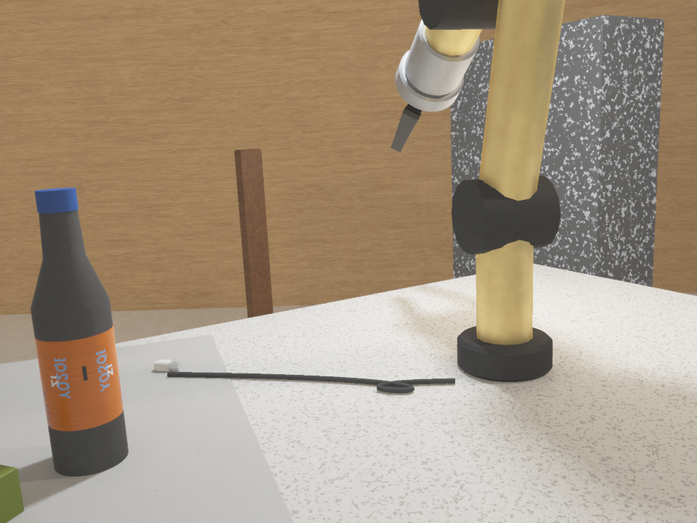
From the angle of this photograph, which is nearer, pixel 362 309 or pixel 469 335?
pixel 469 335

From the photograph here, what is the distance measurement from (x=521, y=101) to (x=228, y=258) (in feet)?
12.225

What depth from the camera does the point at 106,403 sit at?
0.523 m

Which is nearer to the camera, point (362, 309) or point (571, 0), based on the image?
point (362, 309)

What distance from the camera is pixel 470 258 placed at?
1.881m

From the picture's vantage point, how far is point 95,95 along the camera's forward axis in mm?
4045

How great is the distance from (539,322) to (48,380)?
619 millimetres

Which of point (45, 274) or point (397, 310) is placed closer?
point (45, 274)

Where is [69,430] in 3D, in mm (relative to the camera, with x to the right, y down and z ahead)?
(-224, 136, 513)

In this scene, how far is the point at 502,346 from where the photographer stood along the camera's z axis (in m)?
0.681

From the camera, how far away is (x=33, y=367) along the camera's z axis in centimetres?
78.6

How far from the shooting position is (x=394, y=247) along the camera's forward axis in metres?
4.131

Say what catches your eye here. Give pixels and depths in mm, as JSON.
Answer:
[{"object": "bottle", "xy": [75, 346], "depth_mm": 502}]

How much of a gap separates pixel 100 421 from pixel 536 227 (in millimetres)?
450

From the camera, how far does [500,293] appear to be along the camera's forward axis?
2.213 ft

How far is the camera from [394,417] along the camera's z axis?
60.3 centimetres

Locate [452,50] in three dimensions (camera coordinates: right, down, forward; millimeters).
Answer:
(116, -235, 712)

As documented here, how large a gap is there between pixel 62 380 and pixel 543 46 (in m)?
0.506
